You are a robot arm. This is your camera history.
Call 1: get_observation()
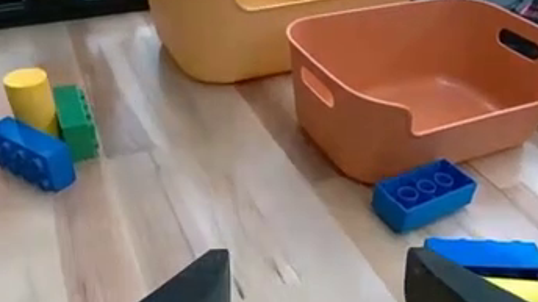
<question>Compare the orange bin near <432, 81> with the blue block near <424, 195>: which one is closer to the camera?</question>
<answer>blue block</answer>
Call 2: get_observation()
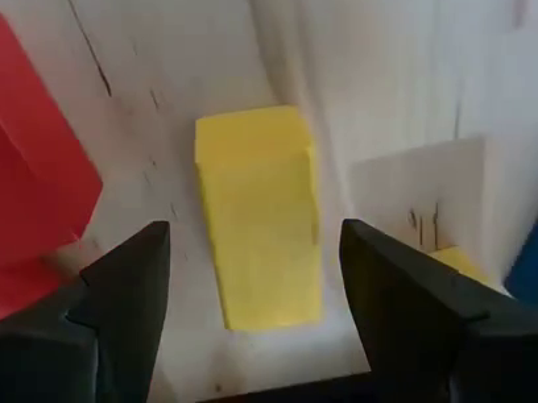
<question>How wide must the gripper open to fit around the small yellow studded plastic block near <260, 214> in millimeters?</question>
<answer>29</answer>
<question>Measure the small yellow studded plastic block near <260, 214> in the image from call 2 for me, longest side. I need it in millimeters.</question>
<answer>65</answer>
